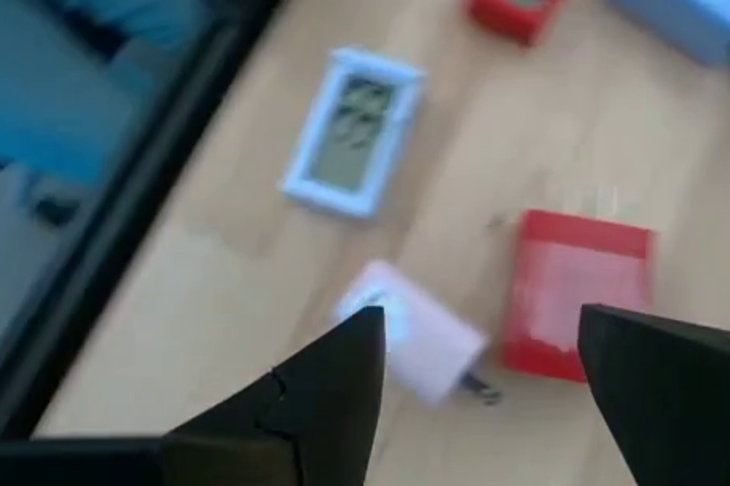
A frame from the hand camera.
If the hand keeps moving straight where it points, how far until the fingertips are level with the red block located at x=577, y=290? Approx. 60mm.
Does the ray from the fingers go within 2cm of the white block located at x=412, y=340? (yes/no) No.
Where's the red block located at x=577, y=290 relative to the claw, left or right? Right.
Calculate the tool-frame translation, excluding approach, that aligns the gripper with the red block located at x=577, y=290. Right: 36mm / down: 21mm.
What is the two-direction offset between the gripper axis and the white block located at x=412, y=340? Left: 19mm / down: 28mm.
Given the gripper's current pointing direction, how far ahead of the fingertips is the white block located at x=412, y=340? Approx. 40mm.
